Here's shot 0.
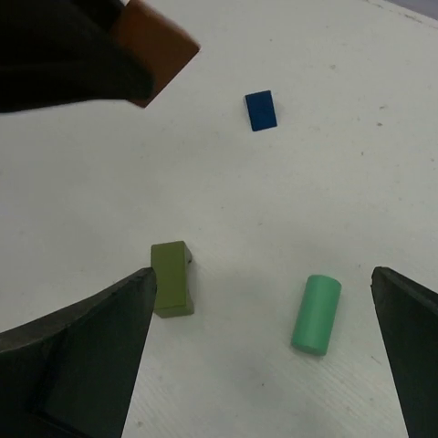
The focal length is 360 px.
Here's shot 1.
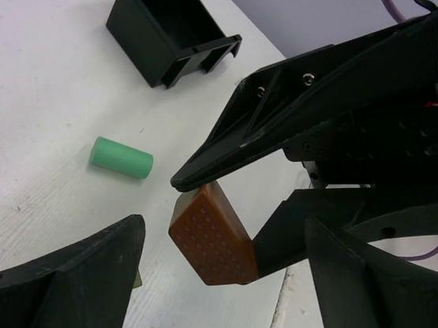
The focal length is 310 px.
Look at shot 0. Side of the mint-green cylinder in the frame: right.
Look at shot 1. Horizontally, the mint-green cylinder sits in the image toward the left.
